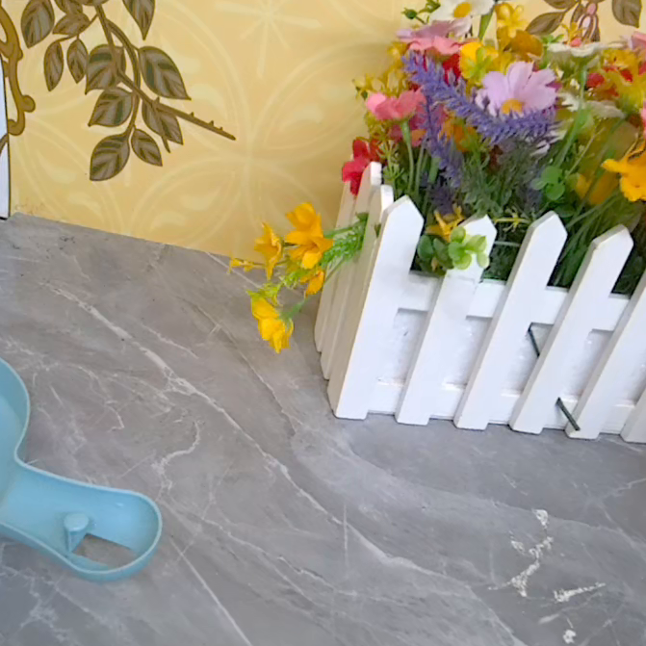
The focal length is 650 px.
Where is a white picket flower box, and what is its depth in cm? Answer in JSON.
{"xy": [424, 345], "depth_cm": 34.0}
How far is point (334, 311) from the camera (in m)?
0.376
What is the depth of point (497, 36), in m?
0.312
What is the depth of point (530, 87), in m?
0.267
